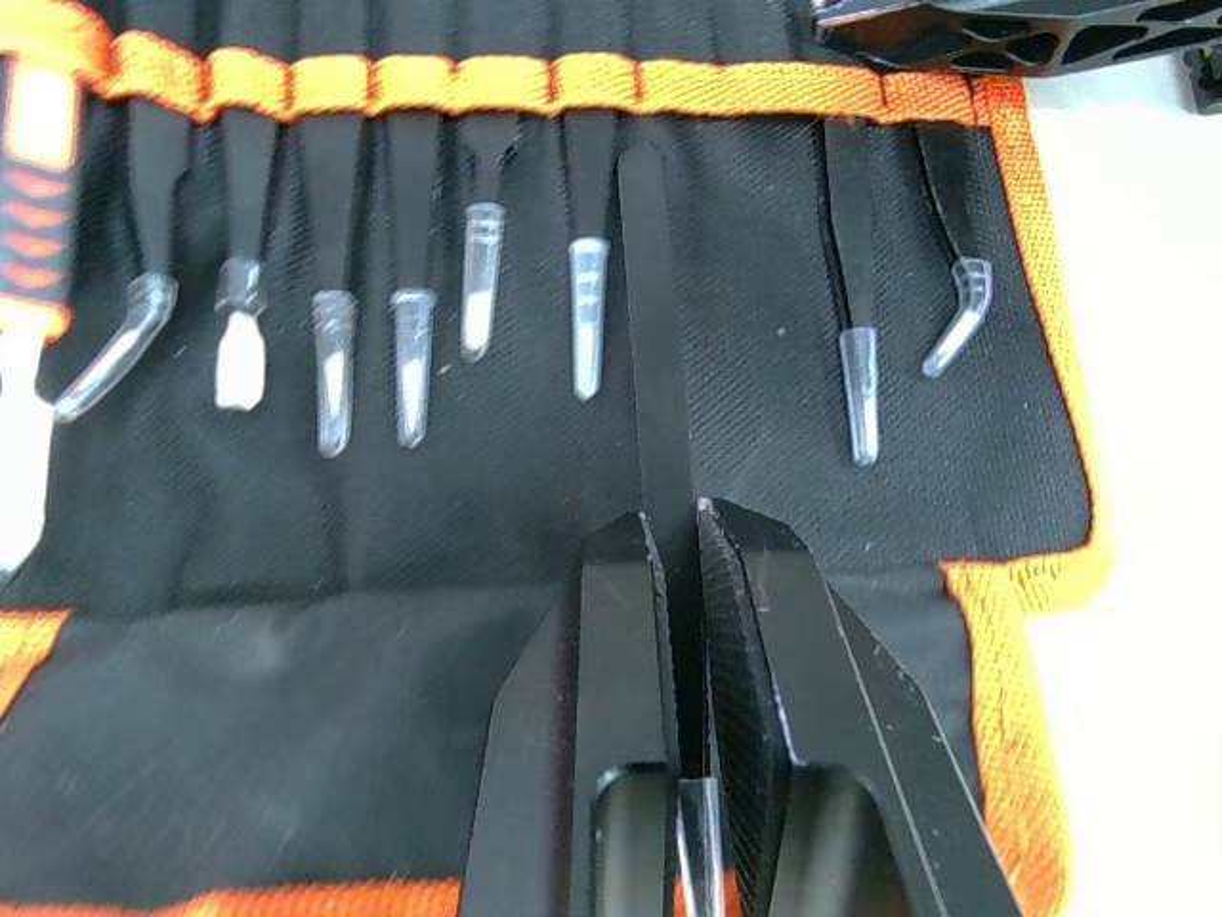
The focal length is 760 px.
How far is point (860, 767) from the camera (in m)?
0.057
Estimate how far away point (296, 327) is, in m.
0.119
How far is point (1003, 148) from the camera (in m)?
0.139
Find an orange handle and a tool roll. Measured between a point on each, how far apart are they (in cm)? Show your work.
Orange handle: pixel (41, 153), depth ~ 11.3 cm
Tool roll: pixel (264, 635), depth ~ 10.7 cm
Offset in the image plane ~ 8.0 cm
Depth offset = 11.3 - 10.7 = 0.6 cm
Total distance = sqrt(offset in the image plane**2 + depth offset**2) = sqrt(8.0**2 + 0.6**2) = 8.0 cm
